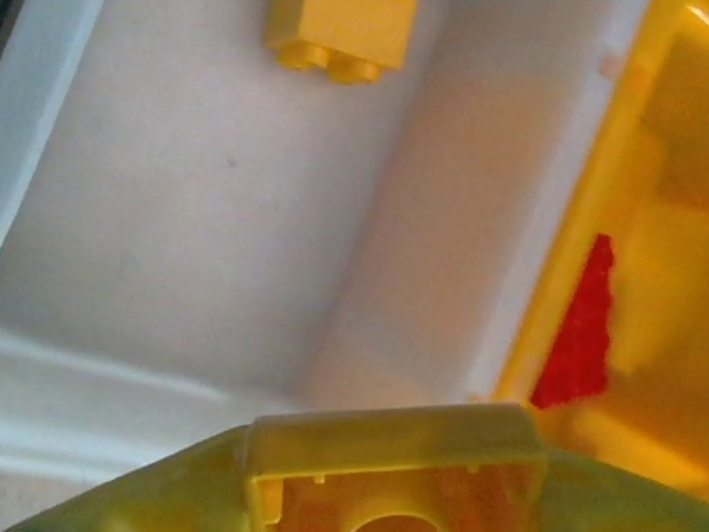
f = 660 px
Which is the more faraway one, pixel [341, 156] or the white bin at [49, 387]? Pixel [341, 156].
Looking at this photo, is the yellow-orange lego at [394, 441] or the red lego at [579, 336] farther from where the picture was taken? Farther: the red lego
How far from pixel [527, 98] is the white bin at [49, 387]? roughly 5.4 inches
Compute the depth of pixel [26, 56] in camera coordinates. 4.2 inches.
